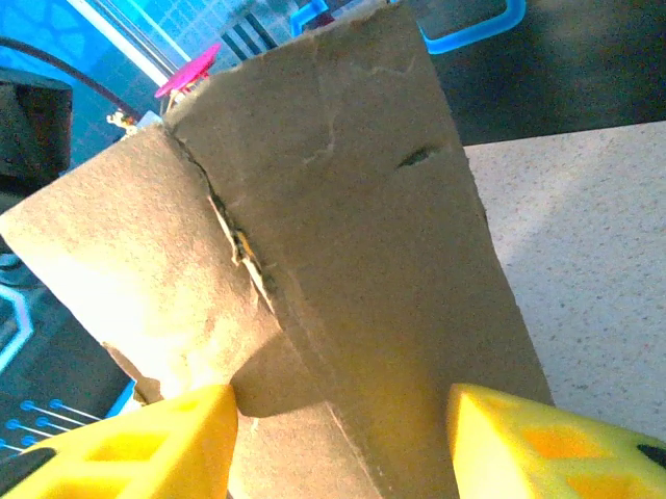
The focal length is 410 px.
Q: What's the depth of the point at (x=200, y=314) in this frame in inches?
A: 3.3 in
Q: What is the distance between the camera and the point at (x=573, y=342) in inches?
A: 13.0 in
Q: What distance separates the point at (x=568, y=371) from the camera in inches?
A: 12.6 in
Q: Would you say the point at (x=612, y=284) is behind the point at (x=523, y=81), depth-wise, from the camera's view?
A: no
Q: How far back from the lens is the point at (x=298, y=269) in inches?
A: 3.1 in
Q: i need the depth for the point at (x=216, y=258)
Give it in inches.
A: 3.1 in
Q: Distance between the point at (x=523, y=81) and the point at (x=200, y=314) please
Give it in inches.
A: 18.6 in
